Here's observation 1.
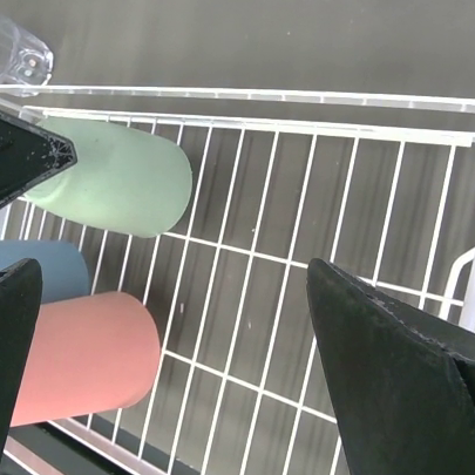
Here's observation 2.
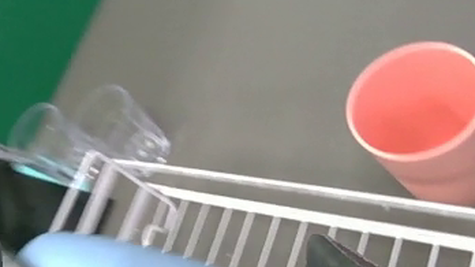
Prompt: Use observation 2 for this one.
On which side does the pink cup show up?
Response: right

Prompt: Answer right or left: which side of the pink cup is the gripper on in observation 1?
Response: right

